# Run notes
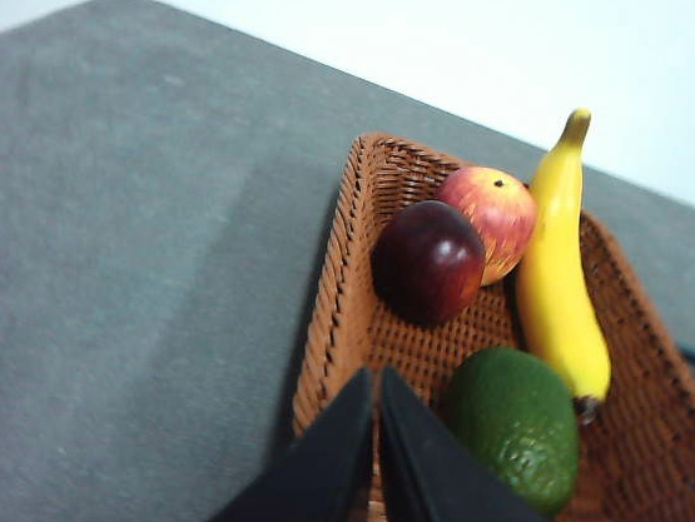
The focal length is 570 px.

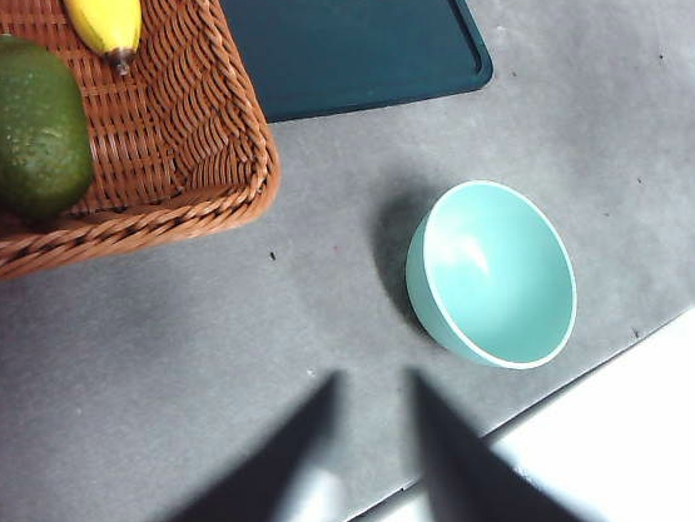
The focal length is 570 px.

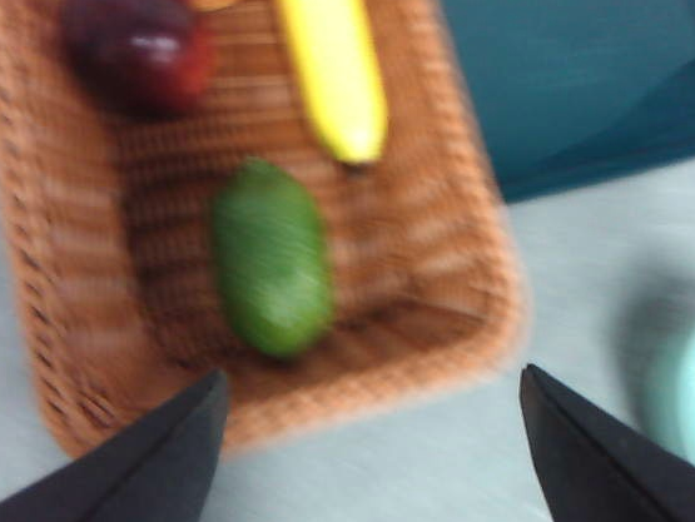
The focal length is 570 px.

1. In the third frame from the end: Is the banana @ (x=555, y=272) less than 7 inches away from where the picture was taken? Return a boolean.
false
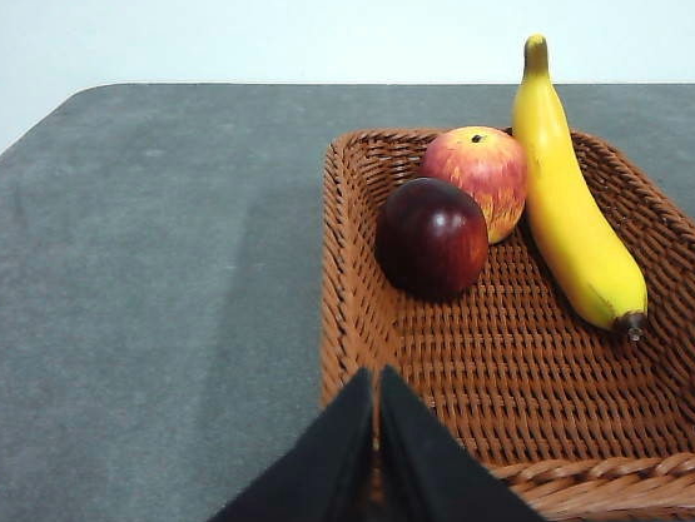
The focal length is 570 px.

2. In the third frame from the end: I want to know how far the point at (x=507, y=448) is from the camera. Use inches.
14.8
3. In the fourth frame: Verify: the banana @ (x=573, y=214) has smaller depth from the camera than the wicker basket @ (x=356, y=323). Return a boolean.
false
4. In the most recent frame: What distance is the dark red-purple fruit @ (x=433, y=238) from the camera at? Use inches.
11.5
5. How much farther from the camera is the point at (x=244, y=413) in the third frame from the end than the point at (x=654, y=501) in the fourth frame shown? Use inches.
5.4
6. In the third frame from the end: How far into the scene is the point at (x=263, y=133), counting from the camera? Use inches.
11.4
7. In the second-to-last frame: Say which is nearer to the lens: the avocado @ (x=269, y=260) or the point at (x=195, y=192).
avocado @ (x=269, y=260)
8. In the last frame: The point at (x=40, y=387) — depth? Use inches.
11.2
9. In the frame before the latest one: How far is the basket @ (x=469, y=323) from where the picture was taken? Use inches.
10.1
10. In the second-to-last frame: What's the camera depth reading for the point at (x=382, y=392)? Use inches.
9.2
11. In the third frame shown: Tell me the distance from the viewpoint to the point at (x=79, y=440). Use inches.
8.1
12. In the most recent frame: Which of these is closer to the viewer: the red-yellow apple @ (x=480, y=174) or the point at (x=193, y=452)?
point at (x=193, y=452)
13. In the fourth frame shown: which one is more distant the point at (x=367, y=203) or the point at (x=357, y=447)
point at (x=367, y=203)
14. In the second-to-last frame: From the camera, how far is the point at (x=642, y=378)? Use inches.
12.5
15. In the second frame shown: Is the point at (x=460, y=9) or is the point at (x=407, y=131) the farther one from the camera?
point at (x=460, y=9)
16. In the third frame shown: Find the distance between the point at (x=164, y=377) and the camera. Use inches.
10.3
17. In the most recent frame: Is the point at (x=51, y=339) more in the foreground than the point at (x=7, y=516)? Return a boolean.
false
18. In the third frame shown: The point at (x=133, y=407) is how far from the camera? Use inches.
8.8
